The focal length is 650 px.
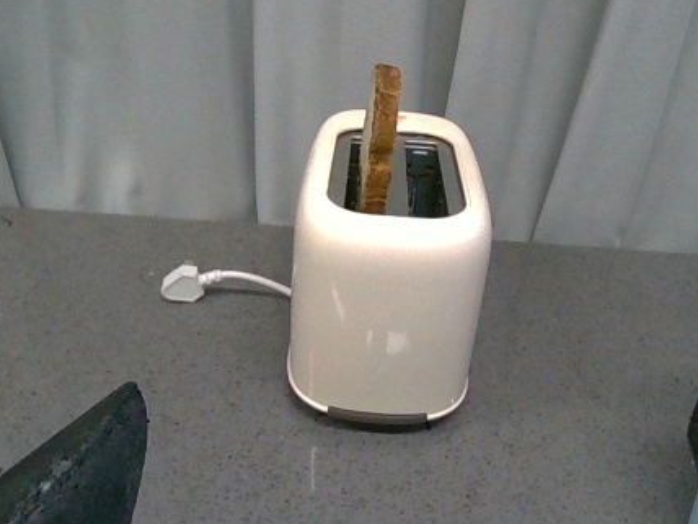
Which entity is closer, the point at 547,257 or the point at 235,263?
the point at 235,263

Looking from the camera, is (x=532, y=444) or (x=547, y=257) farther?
(x=547, y=257)

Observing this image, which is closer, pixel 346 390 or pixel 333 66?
pixel 346 390

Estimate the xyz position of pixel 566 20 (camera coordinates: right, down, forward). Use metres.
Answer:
(0.205, -0.227, 0.619)

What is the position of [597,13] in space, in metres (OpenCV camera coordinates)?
(0.231, -0.230, 0.609)

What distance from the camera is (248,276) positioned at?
1.983 ft

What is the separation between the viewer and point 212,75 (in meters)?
0.660

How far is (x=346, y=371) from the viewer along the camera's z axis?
44.5 centimetres

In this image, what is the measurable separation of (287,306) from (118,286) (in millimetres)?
165

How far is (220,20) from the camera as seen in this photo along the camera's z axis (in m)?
0.634

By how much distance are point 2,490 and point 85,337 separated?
518mm

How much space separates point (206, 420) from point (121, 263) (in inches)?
9.63

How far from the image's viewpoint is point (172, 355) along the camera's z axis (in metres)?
0.537

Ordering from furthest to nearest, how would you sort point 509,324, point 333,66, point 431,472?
point 333,66
point 509,324
point 431,472

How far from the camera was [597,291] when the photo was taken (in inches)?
25.70

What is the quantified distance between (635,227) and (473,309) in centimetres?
36.9

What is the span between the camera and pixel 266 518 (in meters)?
0.407

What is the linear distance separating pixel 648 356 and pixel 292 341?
32.1 centimetres

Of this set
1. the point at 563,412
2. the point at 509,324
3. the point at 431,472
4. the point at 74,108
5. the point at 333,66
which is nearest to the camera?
the point at 431,472

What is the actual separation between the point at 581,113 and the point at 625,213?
0.130 m

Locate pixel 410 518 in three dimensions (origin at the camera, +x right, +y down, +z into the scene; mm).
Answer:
(39, 165, 412)

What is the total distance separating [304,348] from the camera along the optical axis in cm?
45.3

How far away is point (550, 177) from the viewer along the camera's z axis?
2.293 feet
